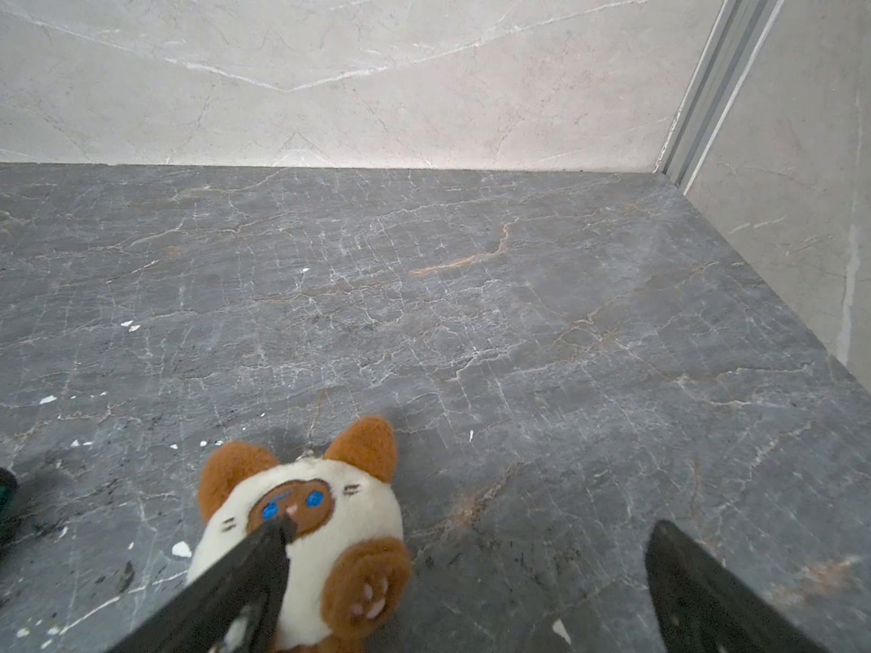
Prompt: Is the plush toy @ (x=348, y=554) left or right of the gripper, and by how much, in cm?
Response: Left 4.5cm

Prompt: In the eye-in-hand camera, how far vertically is the plush toy @ (x=348, y=554) from the gripper's approach line, in cm?
Response: Down 3.2cm

Prompt: What forward distance along the gripper's axis separates the fingertips from the plush toy @ (x=348, y=554), in cm?
Response: About 1.6cm

